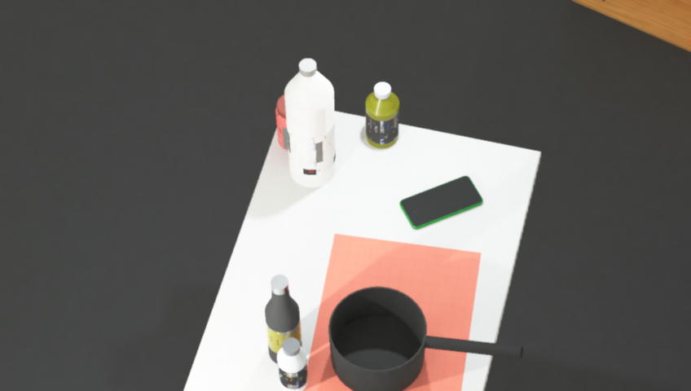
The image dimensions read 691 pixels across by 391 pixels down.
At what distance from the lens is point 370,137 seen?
3.271m

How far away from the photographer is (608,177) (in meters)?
4.297

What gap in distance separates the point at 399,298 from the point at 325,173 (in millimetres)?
332

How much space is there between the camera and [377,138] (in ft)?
10.697

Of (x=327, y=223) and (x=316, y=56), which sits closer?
(x=327, y=223)

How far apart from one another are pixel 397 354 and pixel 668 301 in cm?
126.4

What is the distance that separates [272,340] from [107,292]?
125.1 cm

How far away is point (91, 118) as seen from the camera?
4425 millimetres

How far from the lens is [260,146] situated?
4367mm

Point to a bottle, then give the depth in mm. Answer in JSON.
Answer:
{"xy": [281, 316], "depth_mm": 2891}

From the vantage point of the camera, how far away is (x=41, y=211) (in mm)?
4261

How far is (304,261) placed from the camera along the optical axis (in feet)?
10.301

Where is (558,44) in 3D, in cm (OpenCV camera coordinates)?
(56.6, -40.1, 454.6)

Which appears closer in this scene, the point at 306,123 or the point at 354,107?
the point at 306,123

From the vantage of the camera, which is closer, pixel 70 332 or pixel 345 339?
pixel 345 339

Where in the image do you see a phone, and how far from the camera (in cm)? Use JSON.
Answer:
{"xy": [441, 202], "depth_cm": 320.1}

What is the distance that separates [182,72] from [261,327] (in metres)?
1.576

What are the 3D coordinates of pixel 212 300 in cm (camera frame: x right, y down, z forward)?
(-31.9, 25.1, 410.6)

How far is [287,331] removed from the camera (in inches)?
114.94
